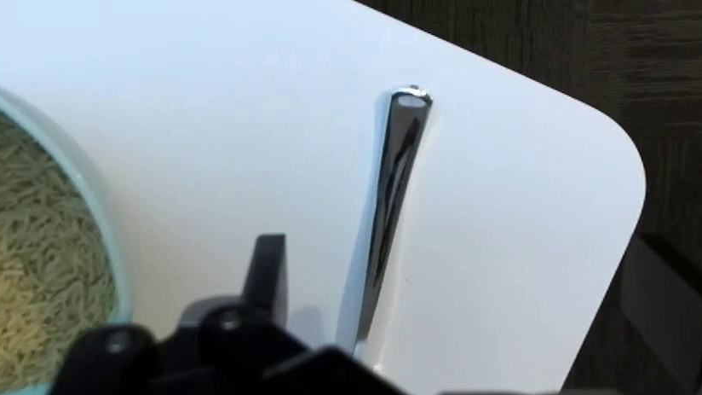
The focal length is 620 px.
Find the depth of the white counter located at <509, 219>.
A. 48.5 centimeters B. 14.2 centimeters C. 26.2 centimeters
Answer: C
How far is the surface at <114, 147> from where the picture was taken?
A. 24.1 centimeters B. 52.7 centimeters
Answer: A
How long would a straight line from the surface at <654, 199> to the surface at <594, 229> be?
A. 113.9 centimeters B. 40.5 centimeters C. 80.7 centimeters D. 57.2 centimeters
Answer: C
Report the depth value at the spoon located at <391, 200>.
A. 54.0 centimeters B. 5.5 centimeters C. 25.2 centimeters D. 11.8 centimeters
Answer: C
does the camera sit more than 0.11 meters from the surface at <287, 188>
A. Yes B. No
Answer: A
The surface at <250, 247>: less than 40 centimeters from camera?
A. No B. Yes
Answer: B
